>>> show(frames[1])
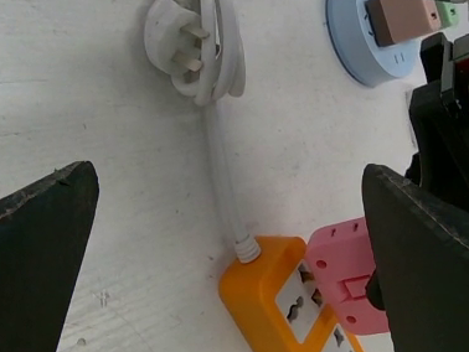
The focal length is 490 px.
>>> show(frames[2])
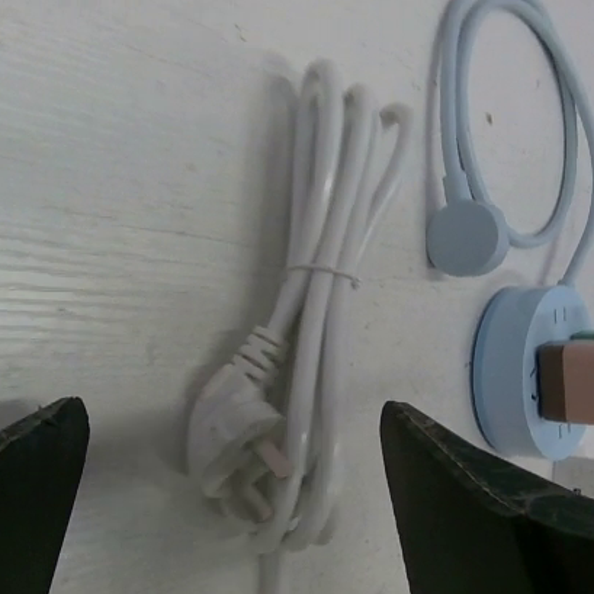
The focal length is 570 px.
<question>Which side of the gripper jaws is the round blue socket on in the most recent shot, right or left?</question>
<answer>right</answer>
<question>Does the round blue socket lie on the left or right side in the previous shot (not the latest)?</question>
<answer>right</answer>
